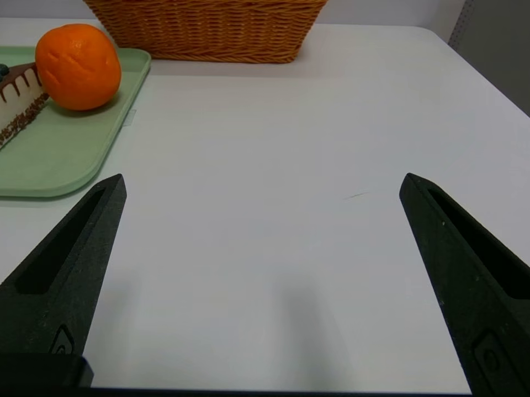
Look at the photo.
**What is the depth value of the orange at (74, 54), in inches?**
The orange at (74, 54) sits about 12 in away.

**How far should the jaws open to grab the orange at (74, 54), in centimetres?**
Something like 7 cm.

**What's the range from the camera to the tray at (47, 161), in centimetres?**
It's about 29 cm away.

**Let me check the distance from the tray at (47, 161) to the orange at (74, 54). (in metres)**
Straight line: 0.09 m.

